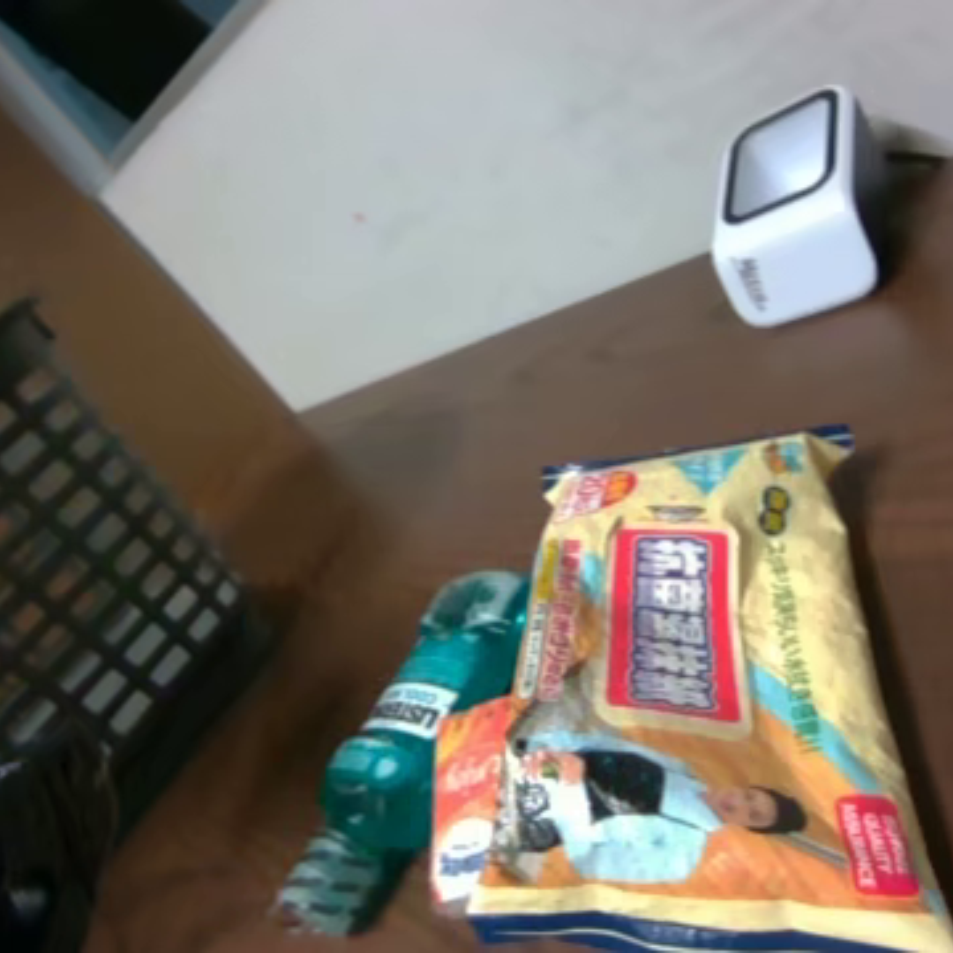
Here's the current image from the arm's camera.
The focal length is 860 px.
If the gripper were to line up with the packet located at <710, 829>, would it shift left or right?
Pretty sure it's right.
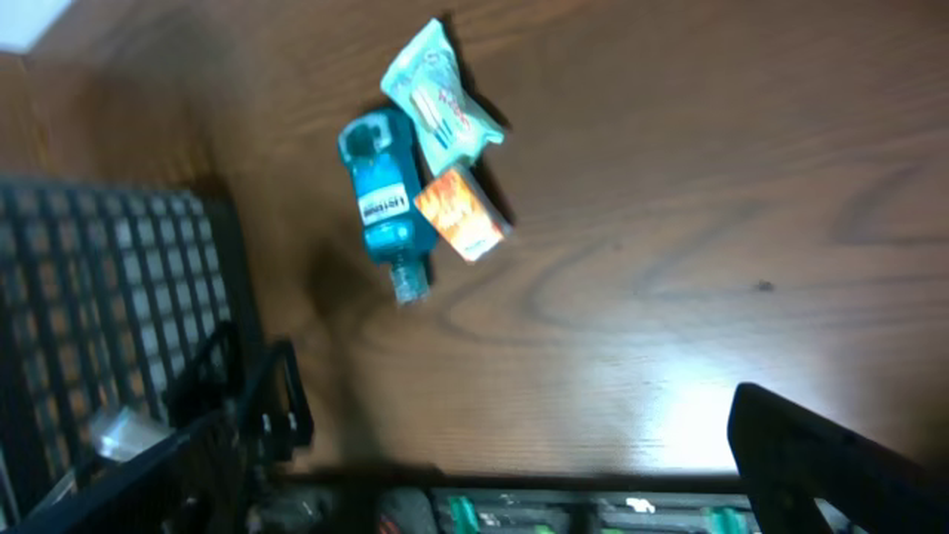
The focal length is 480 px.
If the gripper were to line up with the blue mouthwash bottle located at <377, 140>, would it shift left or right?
Pretty sure it's left.
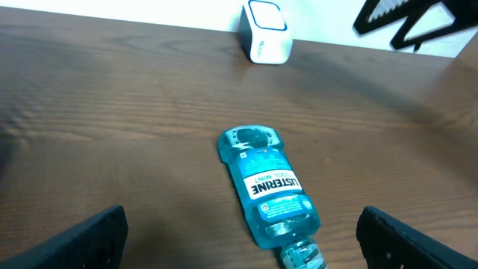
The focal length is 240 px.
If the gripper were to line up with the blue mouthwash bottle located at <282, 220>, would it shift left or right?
Pretty sure it's right.
